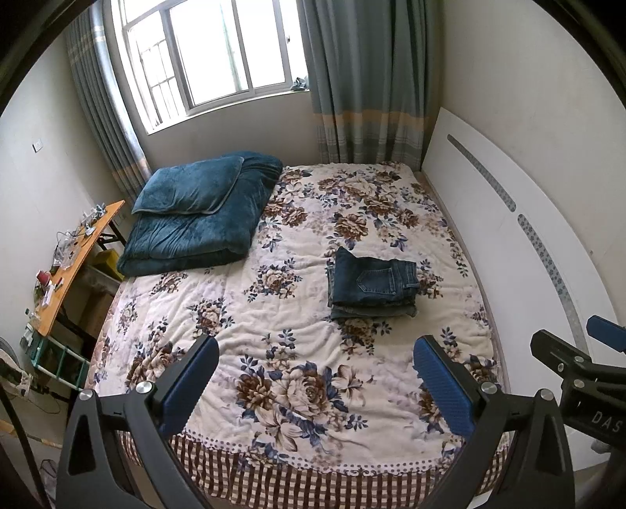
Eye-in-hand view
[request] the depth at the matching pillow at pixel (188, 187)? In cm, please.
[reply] approx. 108.5cm
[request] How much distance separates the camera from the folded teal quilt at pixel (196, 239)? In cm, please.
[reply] approx. 97.7cm
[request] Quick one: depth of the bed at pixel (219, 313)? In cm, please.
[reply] approx. 85.4cm
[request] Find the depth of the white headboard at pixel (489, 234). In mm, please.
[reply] approx. 787mm
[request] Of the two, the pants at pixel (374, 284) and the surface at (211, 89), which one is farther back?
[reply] the surface at (211, 89)
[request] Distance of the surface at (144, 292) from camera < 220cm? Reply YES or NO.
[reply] YES
